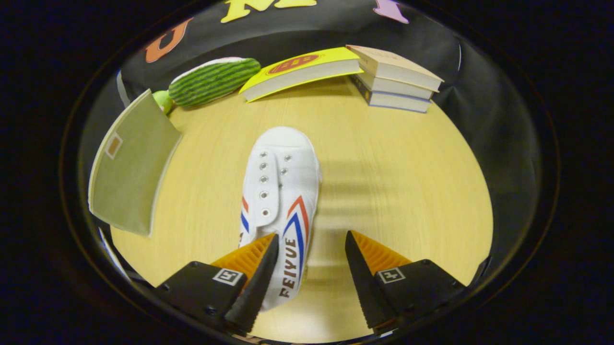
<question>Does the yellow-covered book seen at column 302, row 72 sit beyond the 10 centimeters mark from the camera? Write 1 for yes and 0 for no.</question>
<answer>1</answer>
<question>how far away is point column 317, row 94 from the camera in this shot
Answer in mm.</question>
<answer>about 322 millimeters</answer>
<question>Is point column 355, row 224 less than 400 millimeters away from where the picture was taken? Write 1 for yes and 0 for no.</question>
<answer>1</answer>
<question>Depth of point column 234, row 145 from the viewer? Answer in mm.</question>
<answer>about 237 millimeters</answer>
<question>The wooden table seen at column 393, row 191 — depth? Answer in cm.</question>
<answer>about 19.2 centimeters</answer>
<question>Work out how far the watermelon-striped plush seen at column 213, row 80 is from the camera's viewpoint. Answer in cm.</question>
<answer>about 25.0 centimeters</answer>
